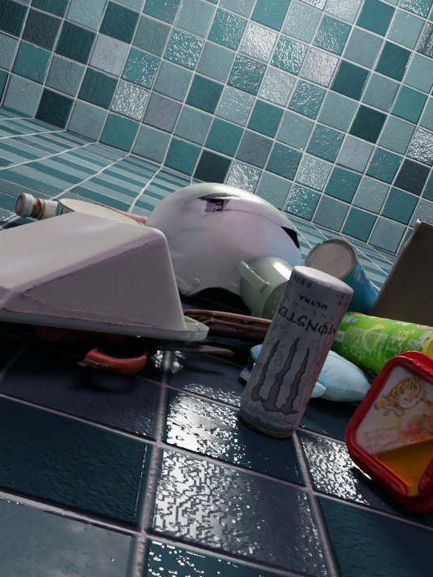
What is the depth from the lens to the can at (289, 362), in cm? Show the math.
Edge pixels: (326, 273), (262, 432)
Real size parallel to the image plane ≈ 15.3 cm
Size in pixels = √((326 - 262)² + (432 - 273)²) = 171 px
Focal length ≈ 740 px
Distance = focal length · real size / size in pixels = 740 · 15.3 / 171 = 66.2 cm
